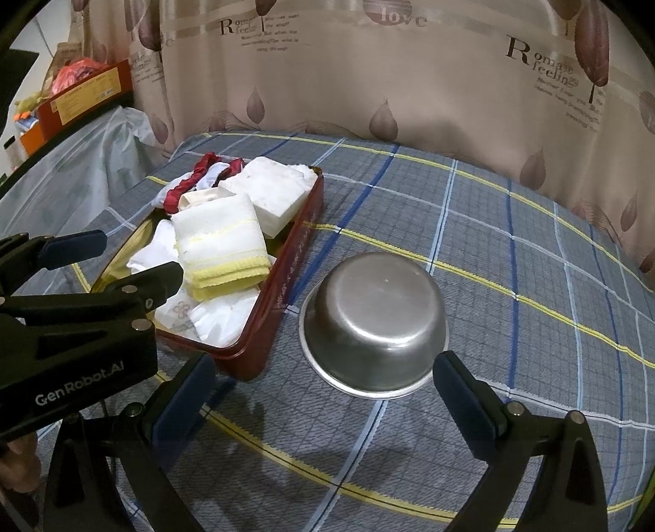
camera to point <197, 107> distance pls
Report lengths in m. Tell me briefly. The distance from the camera to point <197, 107> is 0.50 meters.
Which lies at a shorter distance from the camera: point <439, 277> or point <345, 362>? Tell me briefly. Comparing point <439, 277> and point <345, 362>, the smaller distance from the camera belongs to point <345, 362>.
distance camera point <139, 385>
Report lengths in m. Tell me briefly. The range from the camera to point <139, 385> is 0.16 meters.
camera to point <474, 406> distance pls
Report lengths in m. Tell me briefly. In this image, the depth of point <474, 406> is roughly 0.07 meters.
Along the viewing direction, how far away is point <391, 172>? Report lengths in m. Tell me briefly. Point <391, 172> appears at a camera distance of 0.38 meters.
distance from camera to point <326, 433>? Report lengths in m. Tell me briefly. The camera is separated from point <326, 433> by 0.15 meters.
